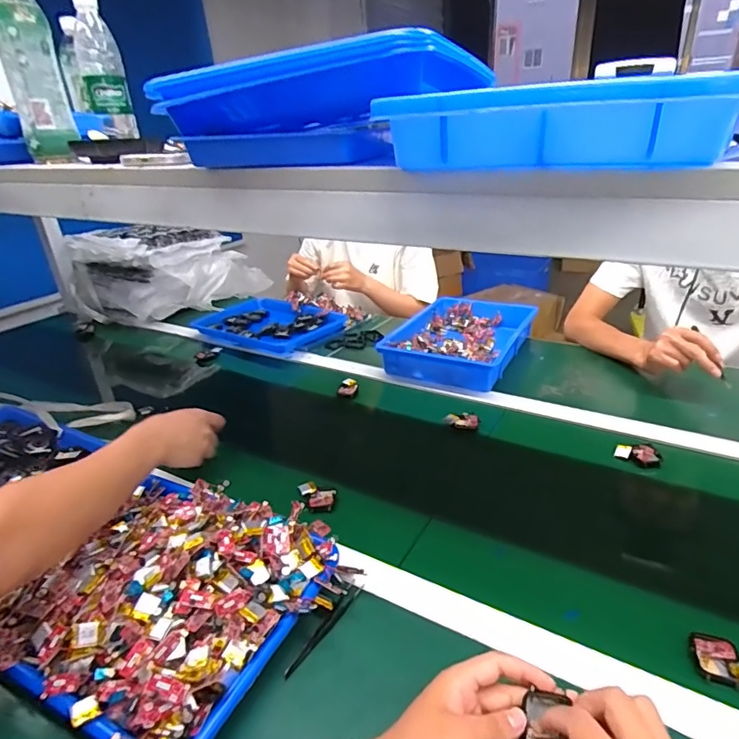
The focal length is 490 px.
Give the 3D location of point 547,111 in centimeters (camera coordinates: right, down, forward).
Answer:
(10.4, -15.0, 28.7)

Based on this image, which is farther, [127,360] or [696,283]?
[127,360]

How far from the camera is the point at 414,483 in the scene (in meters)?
1.325

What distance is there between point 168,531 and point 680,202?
1.765 feet

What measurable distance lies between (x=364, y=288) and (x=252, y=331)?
306mm

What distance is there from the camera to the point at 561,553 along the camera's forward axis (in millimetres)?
1182

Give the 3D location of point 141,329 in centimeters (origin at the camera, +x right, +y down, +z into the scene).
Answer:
(-60.0, -10.4, 133.4)

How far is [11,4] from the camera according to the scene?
56.9 centimetres

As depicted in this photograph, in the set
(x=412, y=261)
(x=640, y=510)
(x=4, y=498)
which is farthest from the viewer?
(x=412, y=261)

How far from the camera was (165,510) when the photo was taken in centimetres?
57.6

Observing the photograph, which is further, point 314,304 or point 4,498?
point 314,304

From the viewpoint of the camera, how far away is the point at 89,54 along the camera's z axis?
76.3 centimetres

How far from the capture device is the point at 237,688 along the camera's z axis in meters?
0.413

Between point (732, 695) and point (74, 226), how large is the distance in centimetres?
155.0

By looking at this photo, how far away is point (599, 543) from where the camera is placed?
45.04 inches

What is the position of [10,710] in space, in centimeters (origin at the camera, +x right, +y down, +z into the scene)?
(-31.9, 30.4, 44.6)

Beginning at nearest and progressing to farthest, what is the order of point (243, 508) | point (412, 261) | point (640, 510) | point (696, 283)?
point (243, 508) → point (696, 283) → point (640, 510) → point (412, 261)

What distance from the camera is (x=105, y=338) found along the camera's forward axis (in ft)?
4.304

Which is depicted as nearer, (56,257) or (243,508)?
(243,508)

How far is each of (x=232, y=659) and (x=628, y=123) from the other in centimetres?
49.5

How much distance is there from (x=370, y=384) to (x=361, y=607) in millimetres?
593

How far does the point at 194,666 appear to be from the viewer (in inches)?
15.66

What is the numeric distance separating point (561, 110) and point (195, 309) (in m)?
1.208
